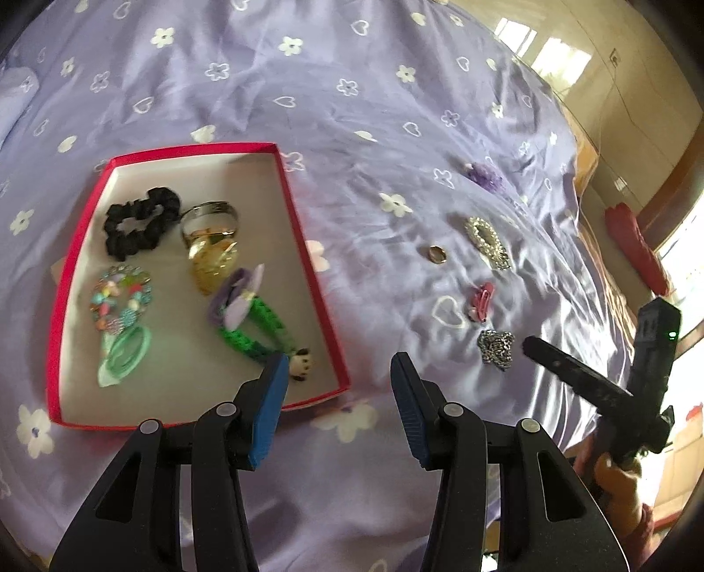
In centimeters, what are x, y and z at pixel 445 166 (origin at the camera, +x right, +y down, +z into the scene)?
(18.8, -22.0, 42.2)

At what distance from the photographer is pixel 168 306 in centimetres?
17.8

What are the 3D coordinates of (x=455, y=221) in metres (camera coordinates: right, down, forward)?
(0.159, -0.093, 0.339)

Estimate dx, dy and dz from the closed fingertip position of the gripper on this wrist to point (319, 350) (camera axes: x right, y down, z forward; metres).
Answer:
(-0.014, 0.007, 0.056)

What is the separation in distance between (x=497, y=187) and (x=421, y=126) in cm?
19.4

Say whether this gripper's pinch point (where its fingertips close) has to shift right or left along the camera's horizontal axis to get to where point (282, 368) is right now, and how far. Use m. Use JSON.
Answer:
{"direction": "left", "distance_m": 0.023}

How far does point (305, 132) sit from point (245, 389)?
1.194 feet

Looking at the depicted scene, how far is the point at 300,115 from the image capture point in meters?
0.35

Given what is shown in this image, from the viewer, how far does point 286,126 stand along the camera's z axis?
0.34m

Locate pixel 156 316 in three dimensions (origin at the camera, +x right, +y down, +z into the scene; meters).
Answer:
(-0.138, 0.020, 0.170)

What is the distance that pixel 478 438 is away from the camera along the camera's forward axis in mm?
61

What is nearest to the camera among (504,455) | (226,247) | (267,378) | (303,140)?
(504,455)

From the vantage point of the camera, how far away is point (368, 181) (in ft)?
1.07

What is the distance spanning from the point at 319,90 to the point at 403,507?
0.57m

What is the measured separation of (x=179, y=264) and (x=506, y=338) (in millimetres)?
325

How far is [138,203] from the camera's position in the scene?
192mm

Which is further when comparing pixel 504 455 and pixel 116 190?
pixel 116 190

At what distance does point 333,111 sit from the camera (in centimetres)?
38.4

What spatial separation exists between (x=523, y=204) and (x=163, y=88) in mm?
778

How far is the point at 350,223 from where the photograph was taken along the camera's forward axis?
27.9 cm

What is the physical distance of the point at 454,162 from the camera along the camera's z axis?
45.5cm

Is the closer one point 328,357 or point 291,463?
point 291,463

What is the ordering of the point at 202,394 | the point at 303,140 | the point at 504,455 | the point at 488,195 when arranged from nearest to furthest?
the point at 504,455
the point at 202,394
the point at 303,140
the point at 488,195

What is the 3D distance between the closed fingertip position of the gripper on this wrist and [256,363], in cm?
7.4

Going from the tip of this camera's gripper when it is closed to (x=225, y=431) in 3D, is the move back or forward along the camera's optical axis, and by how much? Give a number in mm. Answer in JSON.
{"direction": "back", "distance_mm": 64}

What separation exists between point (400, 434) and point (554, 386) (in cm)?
21.6

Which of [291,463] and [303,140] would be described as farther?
[303,140]
